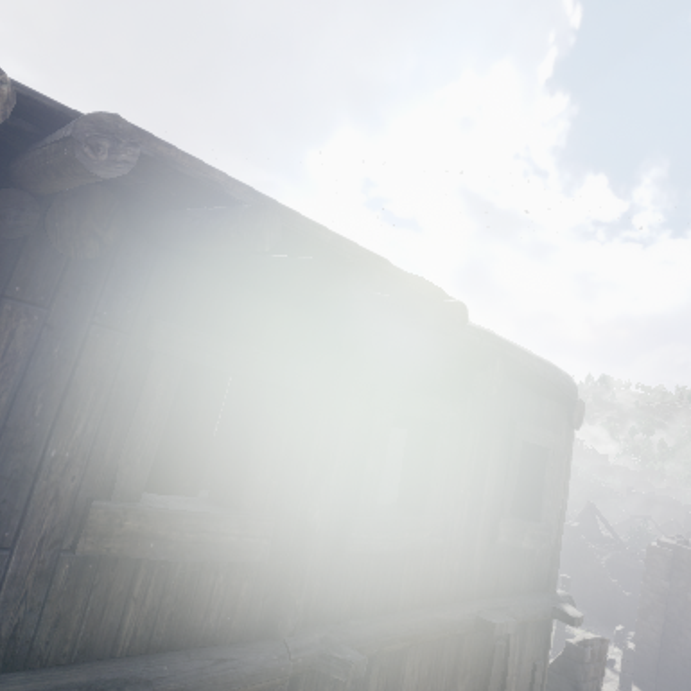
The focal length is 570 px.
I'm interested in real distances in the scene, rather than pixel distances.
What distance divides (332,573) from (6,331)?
3095 mm

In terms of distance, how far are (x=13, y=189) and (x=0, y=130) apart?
33cm

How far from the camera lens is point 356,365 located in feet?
16.7

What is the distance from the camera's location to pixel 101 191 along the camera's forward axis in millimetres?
3511

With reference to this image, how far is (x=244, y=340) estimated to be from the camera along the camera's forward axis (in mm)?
4362

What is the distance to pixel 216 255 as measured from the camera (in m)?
4.09

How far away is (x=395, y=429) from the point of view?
36010mm

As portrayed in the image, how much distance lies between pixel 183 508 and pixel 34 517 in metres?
0.85

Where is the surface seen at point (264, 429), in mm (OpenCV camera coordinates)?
(-566, 609, 4436)

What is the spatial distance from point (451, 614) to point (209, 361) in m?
3.79

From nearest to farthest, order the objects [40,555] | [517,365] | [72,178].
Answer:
[72,178]
[40,555]
[517,365]

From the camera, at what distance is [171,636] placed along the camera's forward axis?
13.4 feet

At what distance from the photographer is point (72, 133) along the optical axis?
6.95 ft

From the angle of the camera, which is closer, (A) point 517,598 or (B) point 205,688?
(B) point 205,688

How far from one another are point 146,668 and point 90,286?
234 centimetres

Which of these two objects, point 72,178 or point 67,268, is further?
point 67,268

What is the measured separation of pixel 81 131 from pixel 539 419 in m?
6.42

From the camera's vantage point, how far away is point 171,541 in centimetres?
393

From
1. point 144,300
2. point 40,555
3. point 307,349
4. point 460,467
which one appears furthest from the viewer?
point 460,467

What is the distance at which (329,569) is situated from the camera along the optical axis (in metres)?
4.96

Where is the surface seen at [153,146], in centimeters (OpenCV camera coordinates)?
(-81, -87, 255)

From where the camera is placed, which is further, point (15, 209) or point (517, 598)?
point (517, 598)

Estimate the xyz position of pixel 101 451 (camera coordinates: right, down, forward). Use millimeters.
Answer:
(-1420, 613, 3698)
